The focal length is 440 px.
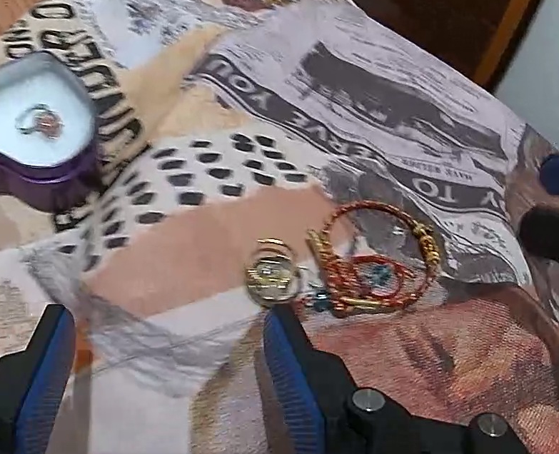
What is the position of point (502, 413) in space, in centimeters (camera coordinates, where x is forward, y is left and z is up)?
(12.9, -8.1, -6.3)

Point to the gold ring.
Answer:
[270,277]

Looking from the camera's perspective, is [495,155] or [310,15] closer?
[495,155]

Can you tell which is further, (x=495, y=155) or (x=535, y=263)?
(x=495, y=155)

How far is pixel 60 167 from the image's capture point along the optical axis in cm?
19.1

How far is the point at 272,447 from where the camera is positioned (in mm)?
123

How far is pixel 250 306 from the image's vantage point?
0.531ft

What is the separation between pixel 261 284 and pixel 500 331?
0.332 feet

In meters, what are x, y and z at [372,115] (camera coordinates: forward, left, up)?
(0.295, -0.067, 0.075)

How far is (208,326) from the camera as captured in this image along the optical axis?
0.152m

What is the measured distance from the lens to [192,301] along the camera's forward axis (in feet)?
0.521

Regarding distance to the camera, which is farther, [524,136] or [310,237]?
[524,136]

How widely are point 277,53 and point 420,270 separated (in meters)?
0.187

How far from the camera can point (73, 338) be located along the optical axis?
10.8 centimetres

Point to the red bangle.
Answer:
[380,259]

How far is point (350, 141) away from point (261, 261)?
0.116 m

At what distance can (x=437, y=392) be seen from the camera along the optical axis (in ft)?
0.454

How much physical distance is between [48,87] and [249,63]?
12.7cm

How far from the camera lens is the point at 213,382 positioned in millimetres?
136
